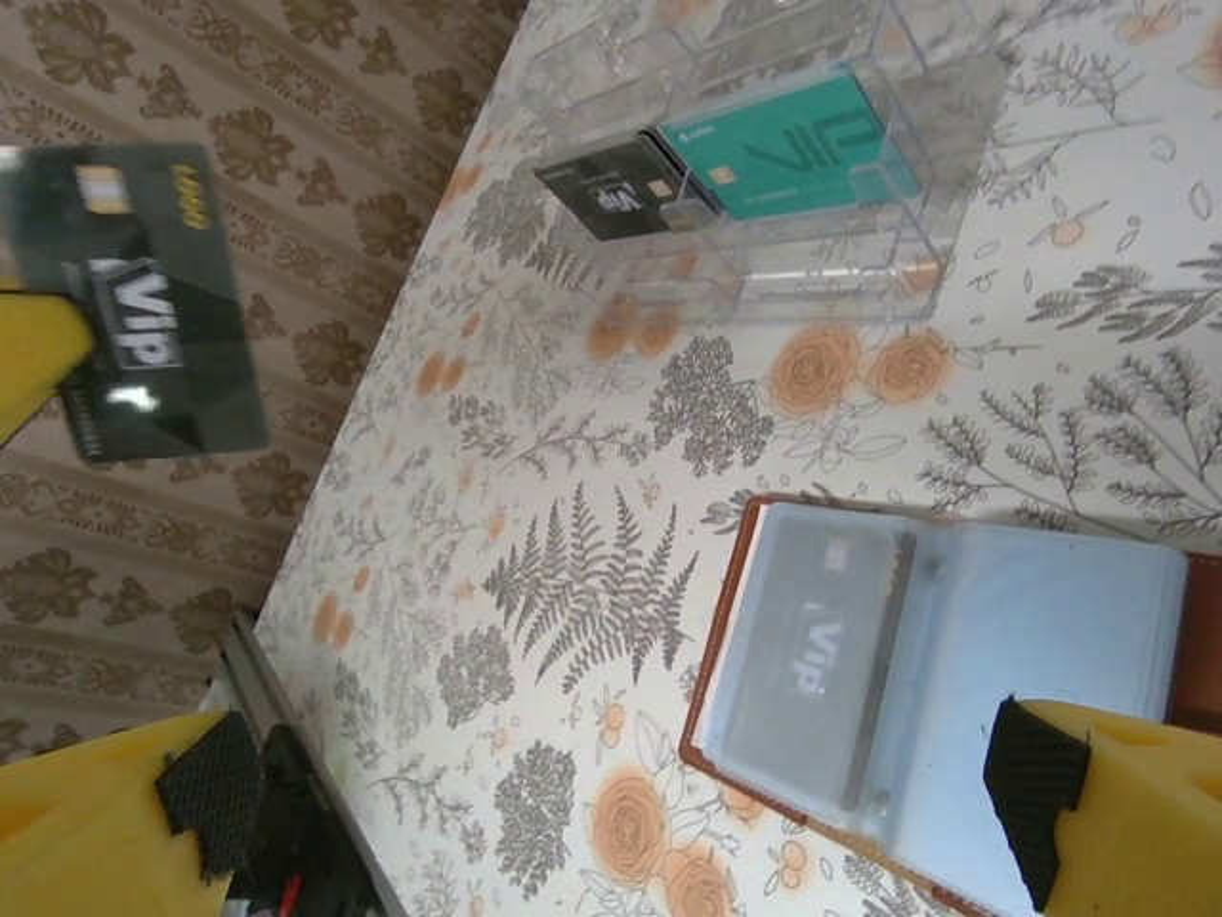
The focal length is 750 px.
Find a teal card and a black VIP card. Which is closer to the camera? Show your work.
Teal card: at (787, 153), depth ≈ 27.2 cm
Black VIP card: at (117, 230), depth ≈ 19.3 cm
Comparison: 19.3 < 27.2
Closer to the camera: black VIP card
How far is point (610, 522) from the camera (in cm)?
35.9
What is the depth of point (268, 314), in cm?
69.4
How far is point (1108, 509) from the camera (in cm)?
20.4
